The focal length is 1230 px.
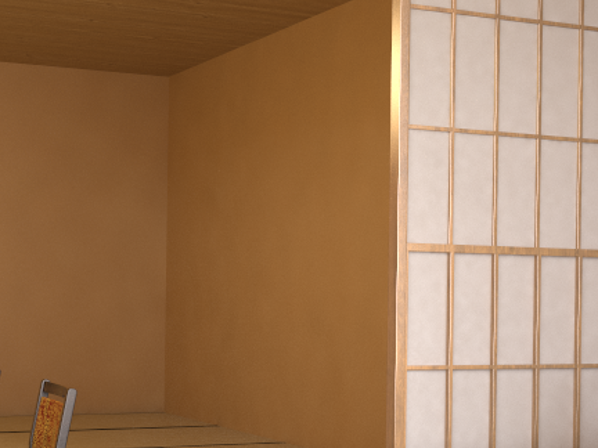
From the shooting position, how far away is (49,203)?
8676 mm

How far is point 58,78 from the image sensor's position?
876 centimetres

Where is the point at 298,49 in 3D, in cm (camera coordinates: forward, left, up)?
(737, 1, 103)

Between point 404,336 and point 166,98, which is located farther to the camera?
point 166,98

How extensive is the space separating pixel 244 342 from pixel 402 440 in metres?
4.91

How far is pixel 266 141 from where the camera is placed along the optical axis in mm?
7695

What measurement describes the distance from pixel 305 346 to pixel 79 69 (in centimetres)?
297

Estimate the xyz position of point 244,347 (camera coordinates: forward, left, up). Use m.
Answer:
(7.86, 0.35, -0.80)

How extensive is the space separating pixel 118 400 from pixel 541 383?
527 cm

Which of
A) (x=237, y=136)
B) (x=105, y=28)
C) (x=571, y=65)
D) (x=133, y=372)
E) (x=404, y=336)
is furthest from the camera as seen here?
(x=133, y=372)

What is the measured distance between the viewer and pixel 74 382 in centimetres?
870

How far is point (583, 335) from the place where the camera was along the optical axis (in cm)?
417

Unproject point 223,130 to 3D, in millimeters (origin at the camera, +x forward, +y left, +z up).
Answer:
(8266, 510, 625)

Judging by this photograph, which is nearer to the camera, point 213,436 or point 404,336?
point 404,336

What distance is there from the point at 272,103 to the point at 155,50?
1.03m

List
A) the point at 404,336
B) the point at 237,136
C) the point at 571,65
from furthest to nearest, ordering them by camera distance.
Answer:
the point at 237,136 → the point at 571,65 → the point at 404,336

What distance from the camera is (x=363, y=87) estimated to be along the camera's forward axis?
22.0 ft

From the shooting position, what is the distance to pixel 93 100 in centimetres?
888

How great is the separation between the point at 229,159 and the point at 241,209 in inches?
15.7

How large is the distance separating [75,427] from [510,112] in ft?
14.4

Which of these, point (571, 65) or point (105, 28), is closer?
point (571, 65)

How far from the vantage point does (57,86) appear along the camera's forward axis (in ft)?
28.7

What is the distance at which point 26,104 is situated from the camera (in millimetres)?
8637
